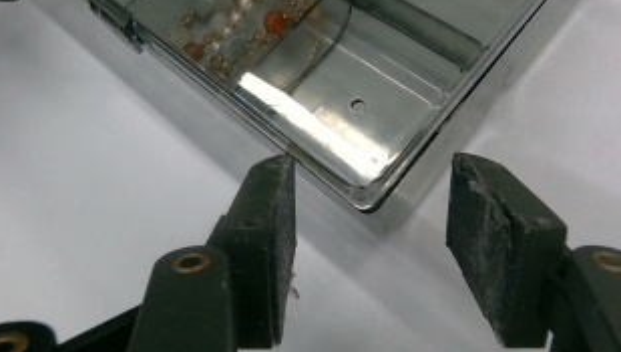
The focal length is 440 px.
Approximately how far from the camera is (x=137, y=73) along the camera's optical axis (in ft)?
0.603

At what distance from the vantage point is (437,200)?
13.8 centimetres

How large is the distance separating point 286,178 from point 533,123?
93mm

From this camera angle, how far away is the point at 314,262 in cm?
14.1

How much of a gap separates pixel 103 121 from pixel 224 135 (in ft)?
0.176

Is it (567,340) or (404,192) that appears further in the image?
(404,192)

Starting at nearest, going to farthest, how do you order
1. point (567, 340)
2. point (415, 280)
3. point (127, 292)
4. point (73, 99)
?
point (567, 340) → point (415, 280) → point (127, 292) → point (73, 99)

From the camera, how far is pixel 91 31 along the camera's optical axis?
0.650ft

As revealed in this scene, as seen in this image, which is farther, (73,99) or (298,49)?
(73,99)

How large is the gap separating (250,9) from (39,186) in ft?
0.353

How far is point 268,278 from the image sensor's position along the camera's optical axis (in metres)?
0.073

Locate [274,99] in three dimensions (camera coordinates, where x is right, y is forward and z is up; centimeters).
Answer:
(-1.3, 16.1, 2.8)

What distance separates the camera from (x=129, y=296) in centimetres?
15.2

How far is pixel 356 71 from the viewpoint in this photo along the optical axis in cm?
15.8

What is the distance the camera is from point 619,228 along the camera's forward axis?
122 mm

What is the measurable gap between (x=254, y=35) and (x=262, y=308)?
12.0cm

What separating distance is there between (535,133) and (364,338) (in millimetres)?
84

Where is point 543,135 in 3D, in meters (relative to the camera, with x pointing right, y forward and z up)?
(0.076, 0.136, 0.013)

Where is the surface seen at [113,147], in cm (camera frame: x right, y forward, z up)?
(-7.6, 17.4, 1.1)

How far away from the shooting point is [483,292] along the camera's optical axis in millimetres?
82

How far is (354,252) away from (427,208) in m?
0.027

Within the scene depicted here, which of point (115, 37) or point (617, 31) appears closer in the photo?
point (617, 31)

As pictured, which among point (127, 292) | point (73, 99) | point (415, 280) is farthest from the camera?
point (73, 99)
